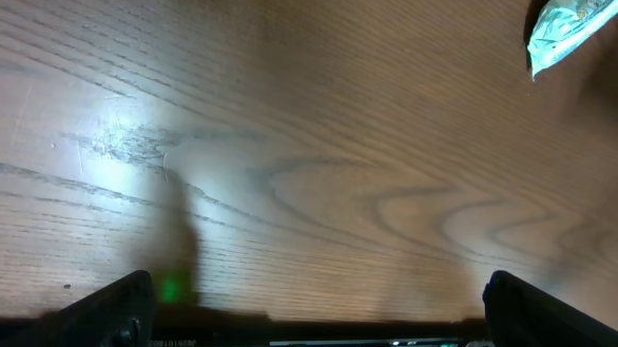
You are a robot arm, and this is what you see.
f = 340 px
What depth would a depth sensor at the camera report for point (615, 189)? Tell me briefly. Looks like 46.8 cm.
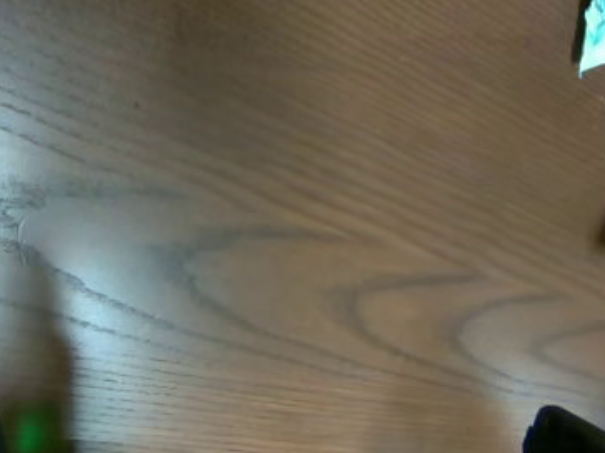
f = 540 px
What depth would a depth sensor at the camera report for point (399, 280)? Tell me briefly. Looks like 34.5 cm.
